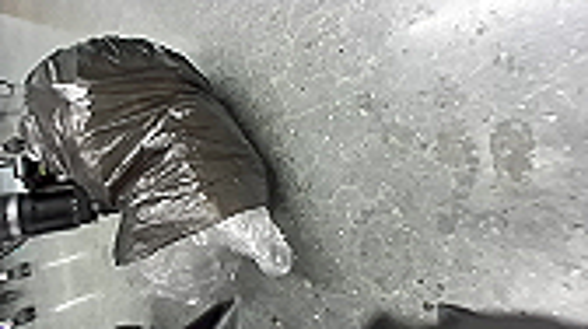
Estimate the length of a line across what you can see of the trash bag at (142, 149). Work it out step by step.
Actual size: about 22.7 cm
Endpoints: (70, 46), (198, 229)
Apparent size = sqrt((198 - 70)^2 + (229 - 46)^2) = 223 px
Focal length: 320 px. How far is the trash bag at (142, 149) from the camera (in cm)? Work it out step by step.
Depth = focal length * actual size / apparent size = 320 * 22.7 / 223 = 32.6 cm
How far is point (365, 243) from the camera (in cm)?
32.1
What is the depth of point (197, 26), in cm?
49.4
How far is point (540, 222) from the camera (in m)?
0.230
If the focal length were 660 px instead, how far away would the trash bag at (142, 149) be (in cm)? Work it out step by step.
Depth = focal length * actual size / apparent size = 660 * 22.7 / 223 = 67.2 cm
